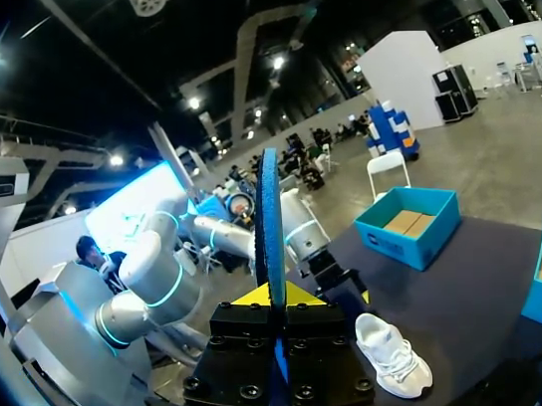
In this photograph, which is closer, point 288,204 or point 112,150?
point 288,204

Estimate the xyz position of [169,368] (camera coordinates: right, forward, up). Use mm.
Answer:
(-1228, 1680, -1946)

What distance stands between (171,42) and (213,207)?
4.116m

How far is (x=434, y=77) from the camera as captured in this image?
138.23 inches

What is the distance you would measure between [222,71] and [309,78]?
3061 millimetres

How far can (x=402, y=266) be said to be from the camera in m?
0.634

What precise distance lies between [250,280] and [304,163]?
13.137ft

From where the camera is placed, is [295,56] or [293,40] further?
[295,56]

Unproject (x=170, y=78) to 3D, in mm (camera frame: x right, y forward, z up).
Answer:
(-2695, 4400, 3319)

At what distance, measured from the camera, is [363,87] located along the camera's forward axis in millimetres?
5796

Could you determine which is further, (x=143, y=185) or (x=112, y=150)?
(x=112, y=150)

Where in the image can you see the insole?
[269,210]

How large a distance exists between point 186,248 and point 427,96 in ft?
24.062

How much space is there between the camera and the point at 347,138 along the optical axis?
264.21 inches

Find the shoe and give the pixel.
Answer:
[393, 353]

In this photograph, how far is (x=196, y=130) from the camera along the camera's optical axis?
645.0 centimetres

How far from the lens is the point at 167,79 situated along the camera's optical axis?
4.363 metres

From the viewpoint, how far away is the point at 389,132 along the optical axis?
3407 mm

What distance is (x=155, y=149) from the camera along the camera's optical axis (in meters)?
5.623
